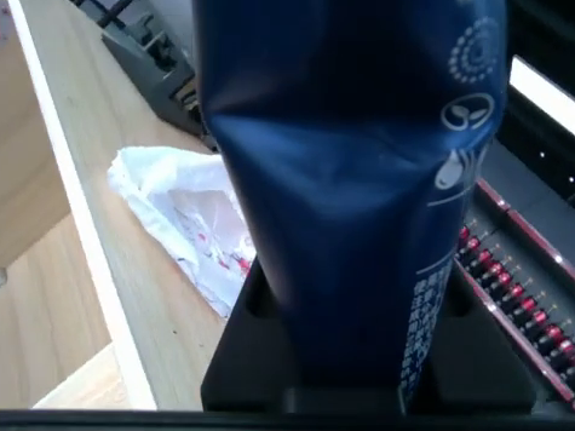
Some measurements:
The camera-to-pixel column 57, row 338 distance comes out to 106.7 centimeters.
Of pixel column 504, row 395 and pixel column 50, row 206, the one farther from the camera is pixel column 50, row 206.
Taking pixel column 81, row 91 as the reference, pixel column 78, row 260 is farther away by 52.4 centimeters.
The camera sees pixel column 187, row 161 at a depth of 56.9 centimeters.
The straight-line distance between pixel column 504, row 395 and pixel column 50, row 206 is 130.1 centimeters.
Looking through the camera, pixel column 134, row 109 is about 75.2 centimeters away.
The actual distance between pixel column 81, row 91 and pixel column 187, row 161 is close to 20.0 centimeters.
